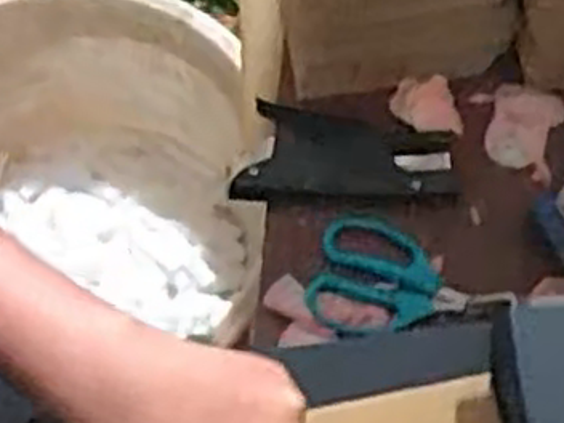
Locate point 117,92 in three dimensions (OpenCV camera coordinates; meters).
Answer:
(-0.234, -0.172, 1.615)

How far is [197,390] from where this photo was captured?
19.50 inches

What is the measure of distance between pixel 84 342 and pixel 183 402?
0.162ft

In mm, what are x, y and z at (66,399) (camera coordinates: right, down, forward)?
(-88, 77, 480)

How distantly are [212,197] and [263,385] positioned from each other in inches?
46.52

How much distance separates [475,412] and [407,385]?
0.04 meters

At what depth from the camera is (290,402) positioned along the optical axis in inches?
20.14

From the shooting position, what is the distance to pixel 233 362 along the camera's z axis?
0.52 m

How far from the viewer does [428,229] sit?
2.568 feet

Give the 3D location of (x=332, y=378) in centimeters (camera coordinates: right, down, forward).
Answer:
(2.9, 9.1, 62.2)

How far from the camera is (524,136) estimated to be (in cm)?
79.9

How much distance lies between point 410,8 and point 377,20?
0.03m

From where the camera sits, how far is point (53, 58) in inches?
60.85

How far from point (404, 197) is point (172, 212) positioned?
0.93m

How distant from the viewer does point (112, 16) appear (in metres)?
1.45

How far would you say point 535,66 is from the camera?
30.78 inches

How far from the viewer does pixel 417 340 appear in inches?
25.30
